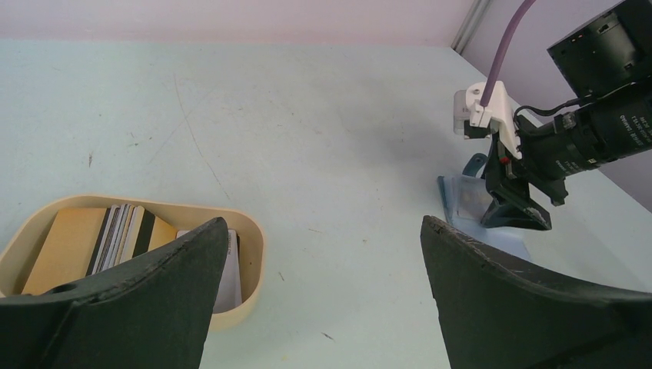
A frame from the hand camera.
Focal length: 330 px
What's the depth of point column 337, row 302 in this frame?
Options: 13 inches | 20 inches
13 inches
How far is point column 144, row 350 from me, looking through this camera?
Options: 2 inches | 3 inches
3 inches
I'm wondering how far point column 607, row 152 is from point column 313, row 180.
Options: 12 inches | 21 inches | 6 inches
12 inches
camera to point column 607, row 152 distance pls
Options: 24 inches | 11 inches
11 inches
Depth to point column 82, row 141, please.
Options: 3 inches | 9 inches | 5 inches | 15 inches
15 inches
Could you work out the distance between point column 144, row 350 and point column 82, row 141?
Options: 7 inches | 15 inches | 66 inches | 32 inches
15 inches
Depth of point column 313, row 180 from the viewer?
Options: 8 inches | 36 inches | 78 inches | 17 inches
17 inches
depth of point column 314, row 152
Options: 12 inches | 5 inches | 8 inches | 18 inches
18 inches
